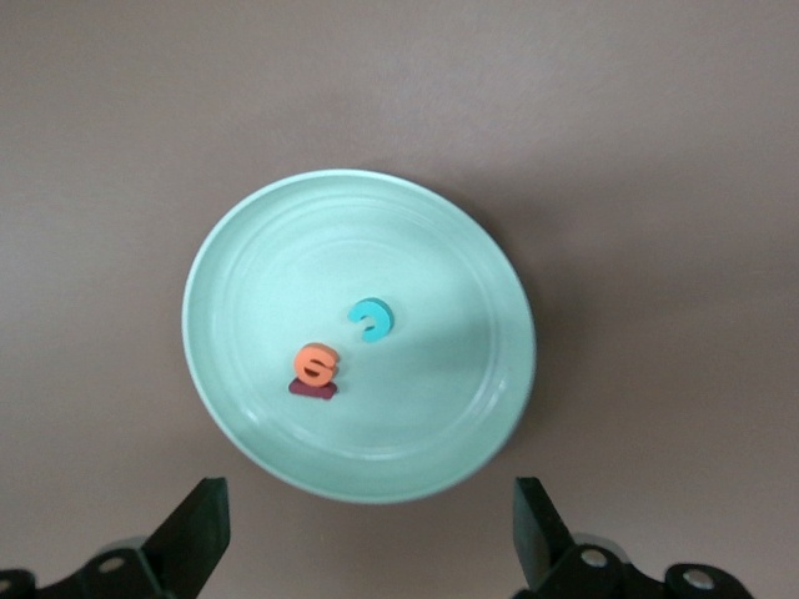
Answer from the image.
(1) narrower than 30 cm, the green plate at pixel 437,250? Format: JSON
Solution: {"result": true}
